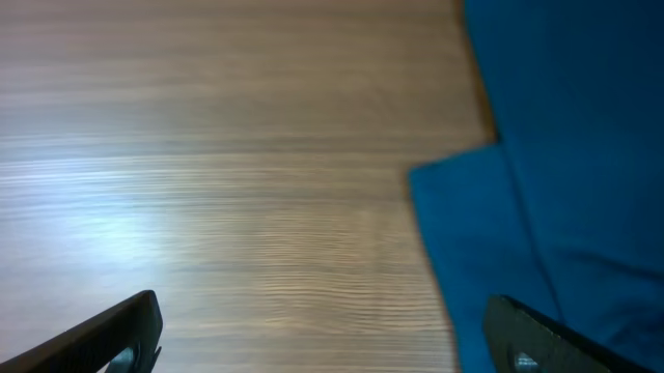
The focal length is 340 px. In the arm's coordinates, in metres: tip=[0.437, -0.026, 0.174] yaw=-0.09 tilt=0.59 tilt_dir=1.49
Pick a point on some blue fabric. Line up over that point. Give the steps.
Blue fabric: at (571, 53)
Spot straight below the gripper: (329, 264)
Offset right in the picture ≈ 0.196 m
Offset up in the picture ≈ 0.172 m
Picture right, in the arm's axes = (cos(yaw), sin(yaw)) = (cos(-0.09), sin(-0.09)) = (0.996, -0.090)
Picture up, in the arm's axes = (-sin(yaw), cos(yaw)) = (0.090, 0.996)
Move = offset right × picture right + offset up × picture up = 0.196 × (0.996, -0.090) + 0.172 × (0.090, 0.996) = (0.211, 0.154) m
New position = tip + move = (0.437, -0.026) + (0.211, 0.154) = (0.648, 0.128) m
Distance to move = √(0.211² + 0.154²) = 0.261 m
Lined up to begin with (within 0.02 m)? 0.261 ≥ 0.02, so no
